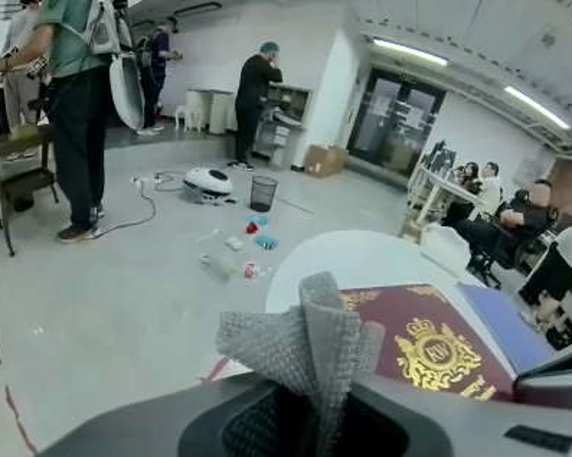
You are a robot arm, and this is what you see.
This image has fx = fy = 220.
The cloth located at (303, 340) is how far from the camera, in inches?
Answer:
About 3.1 inches.
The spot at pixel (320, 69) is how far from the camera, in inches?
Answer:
About 112.6 inches.
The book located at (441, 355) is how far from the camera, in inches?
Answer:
About 5.3 inches.
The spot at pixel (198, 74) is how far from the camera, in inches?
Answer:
About 137.7 inches.
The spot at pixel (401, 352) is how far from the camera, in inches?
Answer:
About 5.3 inches.
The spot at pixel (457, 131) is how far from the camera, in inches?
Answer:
About 143.1 inches.
